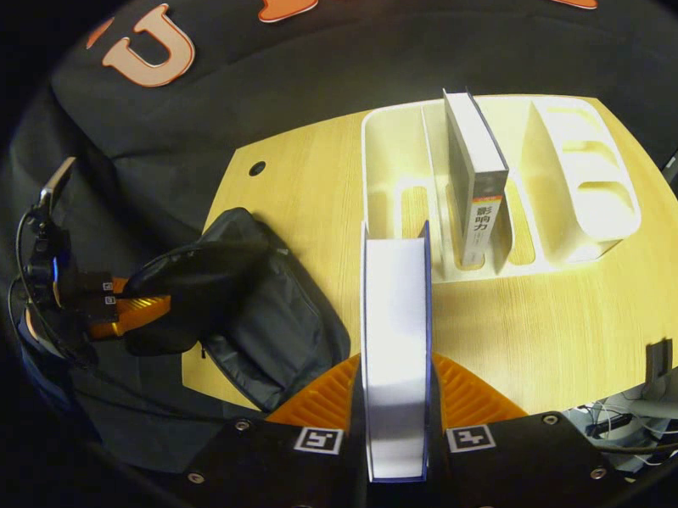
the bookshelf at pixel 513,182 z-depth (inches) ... 15.0
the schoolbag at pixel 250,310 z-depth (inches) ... 18.7
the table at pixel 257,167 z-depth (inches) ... 27.3
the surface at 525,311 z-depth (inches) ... 11.9
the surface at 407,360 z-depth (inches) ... 4.8
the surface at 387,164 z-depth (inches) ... 16.5
